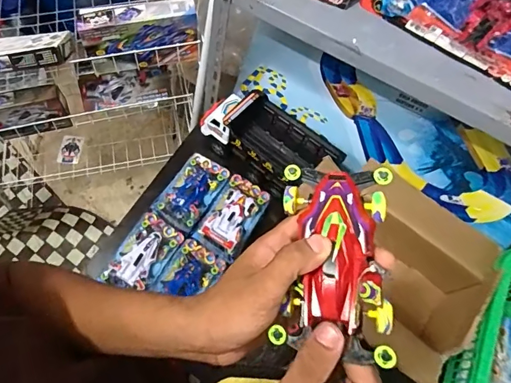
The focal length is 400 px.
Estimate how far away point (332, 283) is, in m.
0.29
